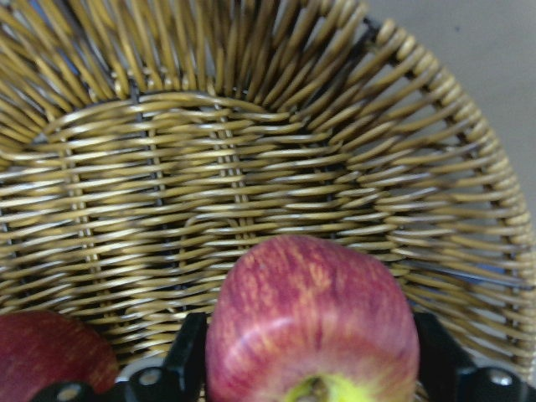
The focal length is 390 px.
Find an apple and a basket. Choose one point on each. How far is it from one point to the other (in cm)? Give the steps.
Apple: at (313, 324), depth: about 9.8 cm
Basket: at (177, 133), depth: about 14.9 cm
Offset in the image plane: about 7.3 cm
Depth offset = 14.9 - 9.8 = 5.1 cm
Straight-line distance = sqrt(offset in the image plane^2 + depth offset^2) = sqrt(7.3^2 + 5.1^2) = 8.9 cm
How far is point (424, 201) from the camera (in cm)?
14.4
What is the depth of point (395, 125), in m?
0.13
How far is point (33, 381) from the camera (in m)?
0.12
